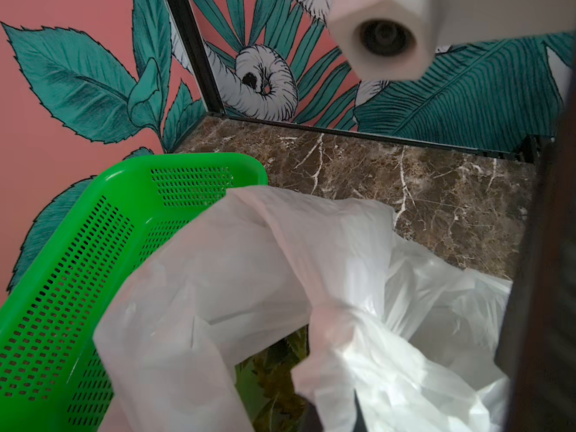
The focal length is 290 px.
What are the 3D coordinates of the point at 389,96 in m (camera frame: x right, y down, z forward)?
(0.215, -0.235, 0.597)

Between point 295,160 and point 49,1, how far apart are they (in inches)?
16.38

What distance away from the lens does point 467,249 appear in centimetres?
40.8

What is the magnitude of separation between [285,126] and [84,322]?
1.584ft

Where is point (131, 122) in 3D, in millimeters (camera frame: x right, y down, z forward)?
(-300, -171, 623)

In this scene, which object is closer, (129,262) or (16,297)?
(16,297)

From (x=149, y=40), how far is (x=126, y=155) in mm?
216

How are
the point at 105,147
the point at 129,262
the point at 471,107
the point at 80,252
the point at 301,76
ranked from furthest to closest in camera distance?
the point at 301,76 → the point at 105,147 → the point at 471,107 → the point at 129,262 → the point at 80,252

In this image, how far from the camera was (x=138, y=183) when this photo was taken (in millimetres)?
508

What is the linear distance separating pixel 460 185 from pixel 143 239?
546 mm

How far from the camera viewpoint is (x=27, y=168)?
487 millimetres

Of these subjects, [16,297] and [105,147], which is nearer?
[16,297]

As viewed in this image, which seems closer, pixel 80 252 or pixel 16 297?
pixel 16 297

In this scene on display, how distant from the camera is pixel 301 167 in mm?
577

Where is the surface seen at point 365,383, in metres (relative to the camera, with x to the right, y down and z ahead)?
(0.025, 0.049, 0.089)

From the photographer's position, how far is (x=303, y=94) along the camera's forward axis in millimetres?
684

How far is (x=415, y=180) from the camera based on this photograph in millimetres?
509

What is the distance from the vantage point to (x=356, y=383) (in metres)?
0.09

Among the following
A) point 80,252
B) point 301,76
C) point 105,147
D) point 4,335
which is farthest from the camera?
point 301,76

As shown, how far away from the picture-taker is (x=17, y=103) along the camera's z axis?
0.46 metres

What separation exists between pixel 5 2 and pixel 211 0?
32.1 centimetres

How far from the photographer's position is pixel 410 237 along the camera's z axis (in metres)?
0.44

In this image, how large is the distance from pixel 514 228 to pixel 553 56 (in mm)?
277
